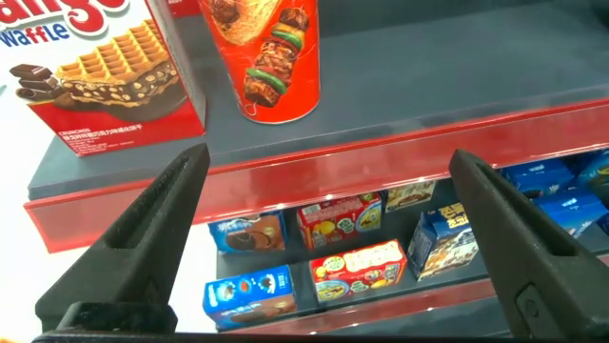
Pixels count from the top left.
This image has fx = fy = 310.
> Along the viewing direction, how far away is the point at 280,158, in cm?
Somewhere near 21.1 cm.
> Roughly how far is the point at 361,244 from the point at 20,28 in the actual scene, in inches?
It comes to 19.8 in.
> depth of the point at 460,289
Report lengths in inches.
Roughly 19.3 in.
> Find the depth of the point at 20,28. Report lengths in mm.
I'd estimate 159 mm.
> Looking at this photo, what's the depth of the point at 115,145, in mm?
Close to 223 mm.
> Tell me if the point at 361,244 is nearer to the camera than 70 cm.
yes
